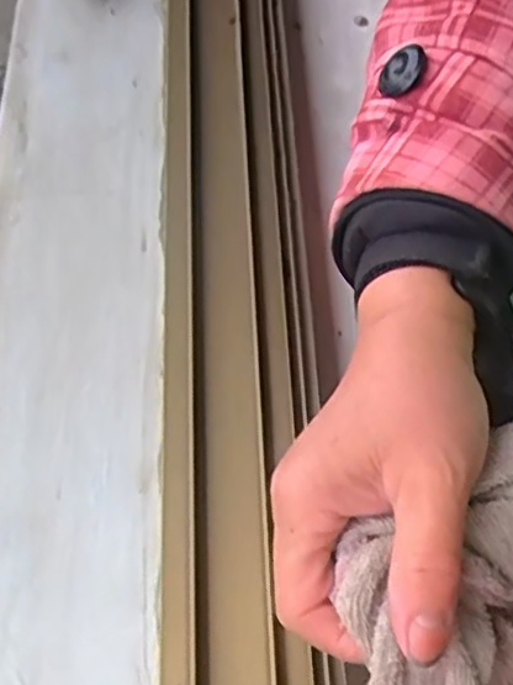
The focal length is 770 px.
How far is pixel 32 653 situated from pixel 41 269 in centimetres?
20.3

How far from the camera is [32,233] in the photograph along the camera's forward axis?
1.501 feet

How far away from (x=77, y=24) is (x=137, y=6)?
49 millimetres

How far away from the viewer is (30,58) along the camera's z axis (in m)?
0.537

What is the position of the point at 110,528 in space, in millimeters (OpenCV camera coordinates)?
(-69, 89, 377)

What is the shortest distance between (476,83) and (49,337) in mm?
255

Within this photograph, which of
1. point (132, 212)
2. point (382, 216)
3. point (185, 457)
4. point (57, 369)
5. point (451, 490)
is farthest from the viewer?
point (132, 212)

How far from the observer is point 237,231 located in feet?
1.372

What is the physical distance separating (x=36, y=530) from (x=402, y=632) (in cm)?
20.8

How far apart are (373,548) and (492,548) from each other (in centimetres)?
4.1

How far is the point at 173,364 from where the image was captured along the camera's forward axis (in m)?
0.386

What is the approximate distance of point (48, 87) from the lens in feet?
1.670

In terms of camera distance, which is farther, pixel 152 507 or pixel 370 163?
pixel 152 507

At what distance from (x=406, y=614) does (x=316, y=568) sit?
0.032 m

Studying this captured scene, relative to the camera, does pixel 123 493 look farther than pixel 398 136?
Yes

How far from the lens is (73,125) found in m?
0.498

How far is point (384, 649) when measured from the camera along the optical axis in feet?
0.773

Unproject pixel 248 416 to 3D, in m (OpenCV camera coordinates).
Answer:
(-0.003, 0.035, 0.369)

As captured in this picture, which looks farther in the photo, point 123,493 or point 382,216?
point 123,493

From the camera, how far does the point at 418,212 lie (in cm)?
28.2

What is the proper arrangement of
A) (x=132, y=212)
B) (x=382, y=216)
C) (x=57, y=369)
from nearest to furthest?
(x=382, y=216), (x=57, y=369), (x=132, y=212)

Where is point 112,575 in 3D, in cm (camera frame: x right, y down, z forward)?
(-6.6, 10.8, 36.5)

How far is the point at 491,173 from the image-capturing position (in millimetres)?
288
